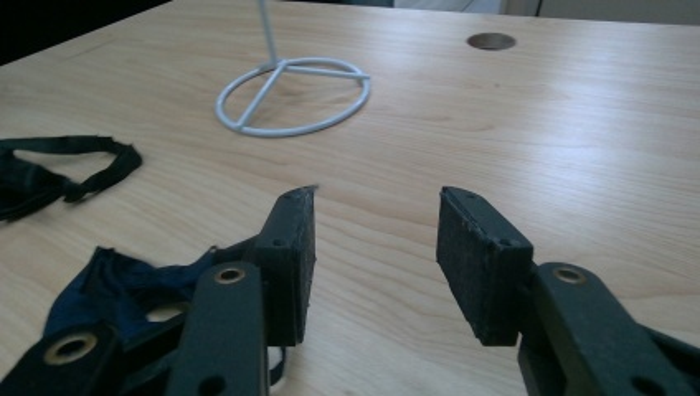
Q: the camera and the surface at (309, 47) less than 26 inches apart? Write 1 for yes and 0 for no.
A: 1
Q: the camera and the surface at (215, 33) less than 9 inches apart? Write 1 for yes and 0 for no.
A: 0
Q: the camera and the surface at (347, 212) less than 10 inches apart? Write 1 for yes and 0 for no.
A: 1
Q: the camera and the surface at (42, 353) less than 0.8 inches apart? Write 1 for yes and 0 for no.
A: 0
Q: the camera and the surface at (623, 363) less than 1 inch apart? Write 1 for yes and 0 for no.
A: 0
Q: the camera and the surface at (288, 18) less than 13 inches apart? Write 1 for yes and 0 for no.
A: 0
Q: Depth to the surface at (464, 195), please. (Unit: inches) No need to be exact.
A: I'd estimate 4 inches.
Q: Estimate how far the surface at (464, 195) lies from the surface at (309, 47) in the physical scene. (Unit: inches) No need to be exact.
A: Just about 14 inches.
